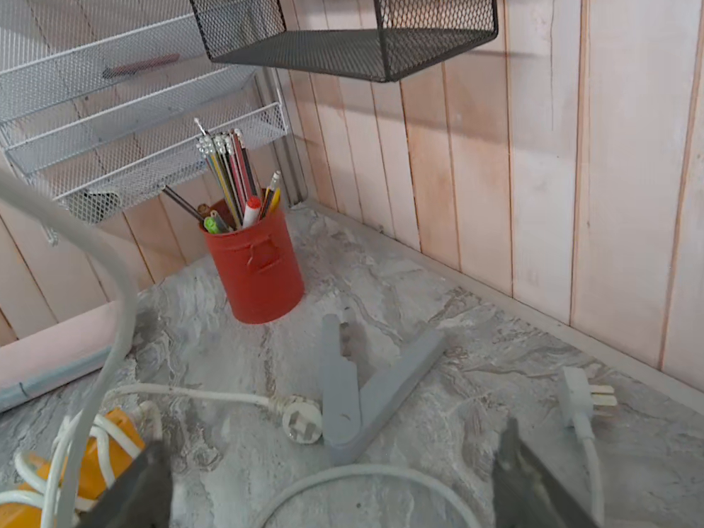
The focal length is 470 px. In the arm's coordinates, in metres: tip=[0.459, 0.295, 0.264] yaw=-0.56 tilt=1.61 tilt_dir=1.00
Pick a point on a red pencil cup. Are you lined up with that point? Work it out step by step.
Red pencil cup: pixel (253, 253)
Spot straight below the gripper: below the picture
Offset right in the picture: about -0.130 m
Offset up in the picture: about 0.368 m
Picture right, in the arm's axes = (cos(yaw), sin(yaw)) = (cos(-0.56), sin(-0.56)) = (0.847, -0.531)
Picture up, in the arm's axes = (-sin(yaw), cos(yaw)) = (0.531, 0.847)
Move = offset right * picture right + offset up * picture up = -0.130 * (0.847, -0.531) + 0.368 * (0.531, 0.847) = (0.085, 0.381) m
New position = tip + move = (0.459, 0.295) + (0.085, 0.381) = (0.544, 0.676) m
Length of the move = sqrt(0.085^2 + 0.381^2) = 0.390 m
Lined up (within 0.02 m)? 0.390 >= 0.02, so no
